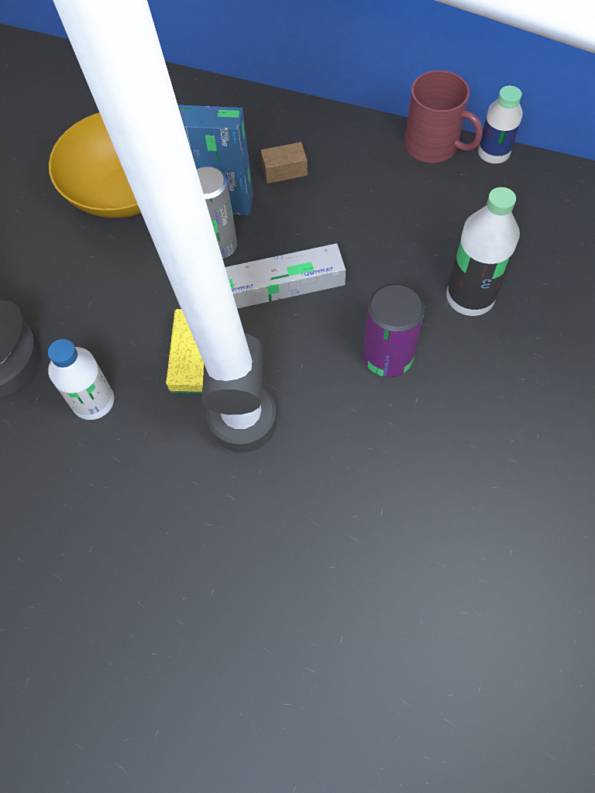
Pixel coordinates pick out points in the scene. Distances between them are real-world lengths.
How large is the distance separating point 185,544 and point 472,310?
47.9 centimetres

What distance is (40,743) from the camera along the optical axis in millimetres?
781

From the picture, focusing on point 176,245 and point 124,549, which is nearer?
point 176,245

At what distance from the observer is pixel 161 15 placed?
4.383 feet

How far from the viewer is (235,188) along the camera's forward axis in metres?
1.032

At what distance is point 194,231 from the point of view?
56.8cm

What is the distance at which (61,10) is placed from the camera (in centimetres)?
40.1

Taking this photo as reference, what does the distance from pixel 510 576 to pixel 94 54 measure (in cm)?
68.3

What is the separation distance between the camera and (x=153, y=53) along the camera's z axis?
436 millimetres

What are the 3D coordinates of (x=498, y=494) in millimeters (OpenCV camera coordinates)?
(240, 117, 886)

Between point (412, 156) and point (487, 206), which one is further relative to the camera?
point (412, 156)

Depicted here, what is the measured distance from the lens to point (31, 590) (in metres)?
0.852

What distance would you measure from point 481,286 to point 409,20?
52.1 centimetres

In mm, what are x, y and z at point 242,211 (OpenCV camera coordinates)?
(-79, -269, 1074)

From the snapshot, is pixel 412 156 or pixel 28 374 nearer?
pixel 28 374

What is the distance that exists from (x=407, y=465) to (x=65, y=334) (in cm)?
48.9

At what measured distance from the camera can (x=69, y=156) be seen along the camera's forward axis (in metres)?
1.090

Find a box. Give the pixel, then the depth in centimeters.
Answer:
(287, 276), 98.8 centimeters
